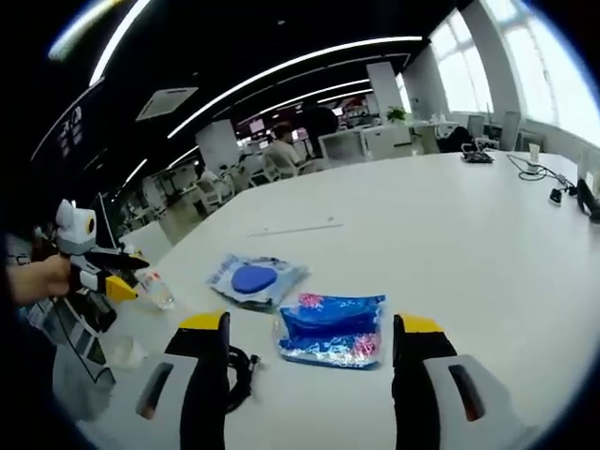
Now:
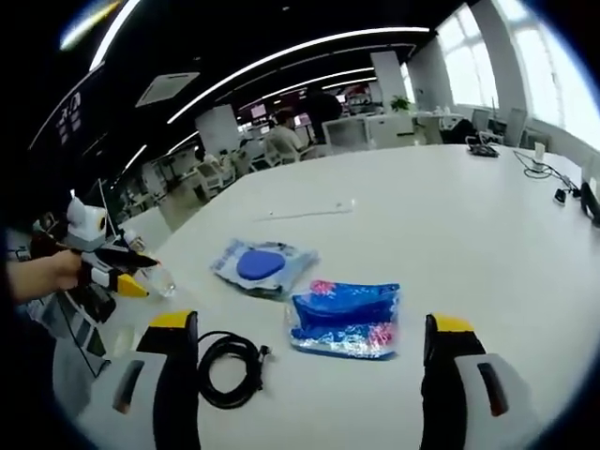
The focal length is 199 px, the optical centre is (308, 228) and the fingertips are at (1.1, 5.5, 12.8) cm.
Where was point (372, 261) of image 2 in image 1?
[361, 273]
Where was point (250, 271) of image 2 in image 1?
[244, 285]
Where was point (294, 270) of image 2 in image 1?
[285, 284]
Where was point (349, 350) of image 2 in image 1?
[334, 359]
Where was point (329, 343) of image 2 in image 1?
[315, 353]
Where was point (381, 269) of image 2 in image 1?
[369, 281]
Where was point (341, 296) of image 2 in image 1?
[329, 308]
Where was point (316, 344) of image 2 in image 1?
[303, 354]
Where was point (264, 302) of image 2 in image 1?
[256, 314]
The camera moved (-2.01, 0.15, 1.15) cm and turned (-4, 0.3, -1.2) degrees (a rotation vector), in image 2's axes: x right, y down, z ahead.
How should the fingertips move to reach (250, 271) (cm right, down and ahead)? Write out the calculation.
In image 1: (244, 285)
Lens distortion: small
Corrected for the turn = (244, 285) rotated by (4, -0.3, 1.2) degrees = (243, 269)
Shift in x = 243 − 250 = -7 px, too small to triangulate
Depth by eye ≈ 35.1 cm
Right of the camera ≈ -10.7 cm
Down from the camera ≈ 8.0 cm
Offset = (right, down, depth) − fingertips = (-10.7, 8.0, 35.1) − (1.1, 5.5, 12.8) = (-11.8, 2.5, 22.3) cm
Between the fingers? no
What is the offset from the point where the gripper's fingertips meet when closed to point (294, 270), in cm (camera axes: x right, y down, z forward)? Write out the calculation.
In image 1: (285, 284)
Lens distortion: small
Corrected for the turn = (285, 284) rotated by (4, -0.3, 1.2) degrees = (283, 269)
Shift in x = 283 − 294 = -11 px
Pixels from centre = 283 − 308 = -25 px
Depth = (focal length × move right − pixels from centre × move ahead) ÷ shift = (199 × (-2.01) − (-25) × 1.15) ÷ (-11) = (-399.99 − (-28.75)) ÷ (-11) = -371.24 ÷ (-11) = 33.7 cm
Right of the camera = (x − centre x) × depth ÷ focal length = (294 − 308) × 33.7 ÷ 199 = -2.4 cm
Down from the camera = (y − centre y) × depth ÷ focal length = (270 − 228) × 33.7 ÷ 199 = 7.1 cm
Offset = (right, down, depth) − fingertips = (-2.4, 7.1, 33.7) − (1.1, 5.5, 12.8) = (-3.5, 1.6, 20.9) cm
Between the fingers? no
